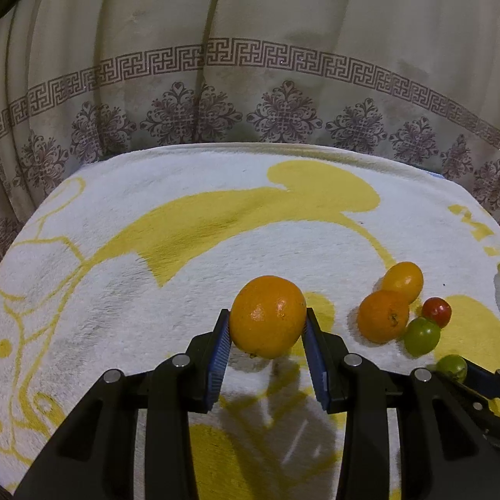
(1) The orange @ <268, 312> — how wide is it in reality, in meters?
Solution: Around 0.035 m, I'd say.
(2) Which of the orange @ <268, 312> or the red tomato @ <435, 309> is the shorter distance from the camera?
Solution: The orange.
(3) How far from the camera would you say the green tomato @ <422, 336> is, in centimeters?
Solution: 13.5 cm.
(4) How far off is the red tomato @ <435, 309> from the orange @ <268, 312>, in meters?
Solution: Estimated: 0.148 m.
